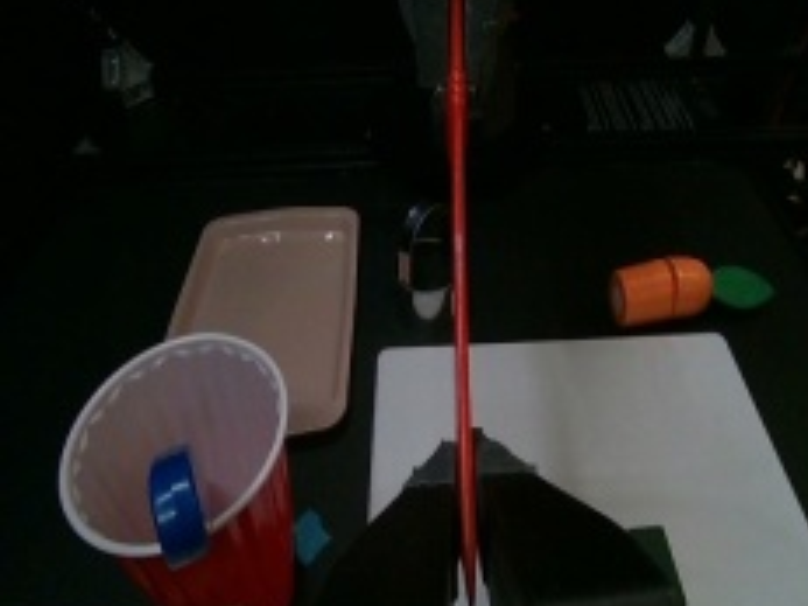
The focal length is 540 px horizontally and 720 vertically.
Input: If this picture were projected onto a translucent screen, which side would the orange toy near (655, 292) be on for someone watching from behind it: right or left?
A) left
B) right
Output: A) left
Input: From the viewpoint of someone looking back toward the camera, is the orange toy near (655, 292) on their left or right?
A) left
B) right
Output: A) left
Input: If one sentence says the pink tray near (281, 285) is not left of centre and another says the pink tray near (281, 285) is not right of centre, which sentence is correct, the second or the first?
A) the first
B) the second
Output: B) the second
